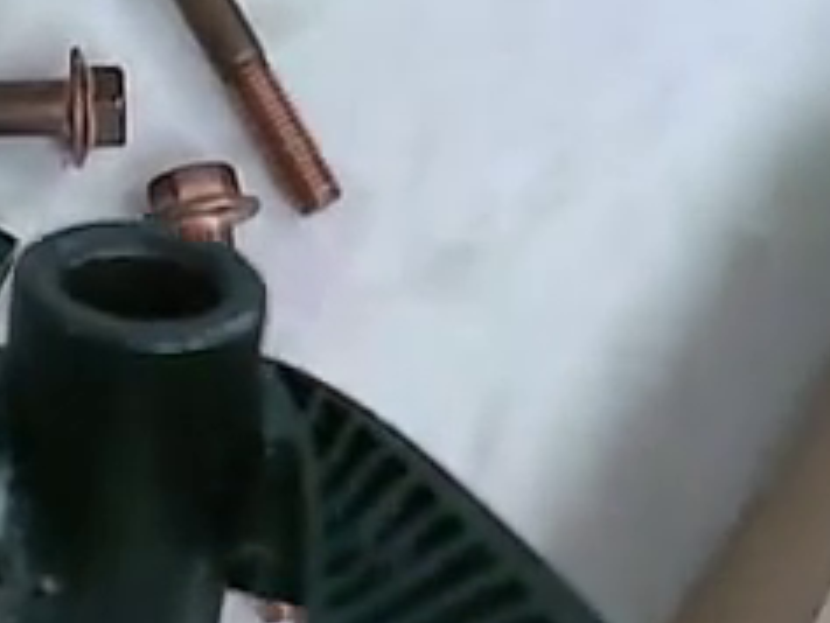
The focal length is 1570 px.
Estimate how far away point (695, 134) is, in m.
0.30
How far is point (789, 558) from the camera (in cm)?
25.0
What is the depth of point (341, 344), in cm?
27.8
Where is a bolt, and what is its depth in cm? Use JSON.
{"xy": [204, 197], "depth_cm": 27.6}
